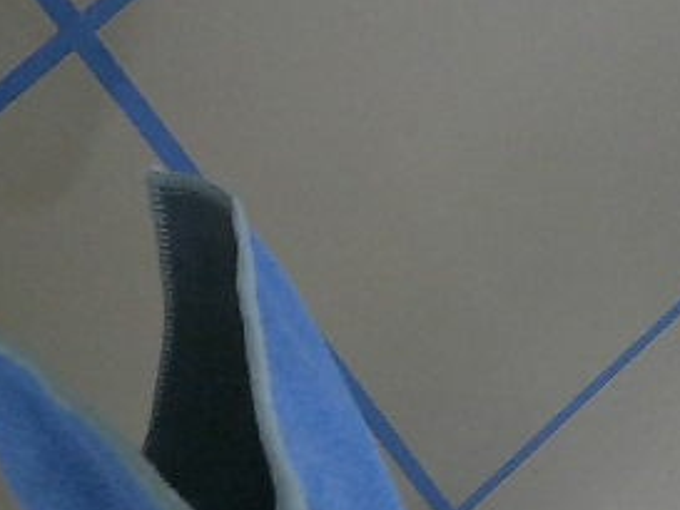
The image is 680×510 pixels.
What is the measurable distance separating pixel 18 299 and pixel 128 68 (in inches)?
4.20

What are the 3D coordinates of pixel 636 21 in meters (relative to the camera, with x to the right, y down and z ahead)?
(0.148, -0.118, 0.591)

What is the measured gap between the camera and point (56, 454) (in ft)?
0.857

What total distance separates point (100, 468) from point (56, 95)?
23.7cm

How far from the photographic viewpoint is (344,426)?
0.891 ft

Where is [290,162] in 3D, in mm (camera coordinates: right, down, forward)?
(-22, -41, 514)

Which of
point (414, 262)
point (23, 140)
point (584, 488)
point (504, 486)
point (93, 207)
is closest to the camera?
point (23, 140)

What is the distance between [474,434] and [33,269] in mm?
300

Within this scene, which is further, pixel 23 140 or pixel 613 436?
pixel 613 436

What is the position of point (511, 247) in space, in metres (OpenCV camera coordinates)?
(0.089, -0.005, 0.617)

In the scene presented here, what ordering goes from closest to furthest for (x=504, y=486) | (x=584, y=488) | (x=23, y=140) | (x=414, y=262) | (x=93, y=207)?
(x=23, y=140), (x=93, y=207), (x=414, y=262), (x=504, y=486), (x=584, y=488)

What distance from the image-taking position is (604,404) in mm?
726

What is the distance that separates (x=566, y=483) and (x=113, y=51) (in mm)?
435

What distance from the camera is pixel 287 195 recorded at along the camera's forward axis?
521 millimetres

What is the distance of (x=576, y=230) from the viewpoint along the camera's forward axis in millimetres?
639

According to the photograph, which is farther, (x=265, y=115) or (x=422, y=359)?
(x=422, y=359)

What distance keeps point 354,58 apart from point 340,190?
6.4 centimetres

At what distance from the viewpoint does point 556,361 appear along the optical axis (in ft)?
2.236

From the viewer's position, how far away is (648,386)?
0.742 m

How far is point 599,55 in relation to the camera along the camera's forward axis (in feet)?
1.930

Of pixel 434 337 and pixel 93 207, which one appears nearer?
pixel 93 207

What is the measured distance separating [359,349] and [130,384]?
4.91 inches

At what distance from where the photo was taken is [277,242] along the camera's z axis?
1.741 ft
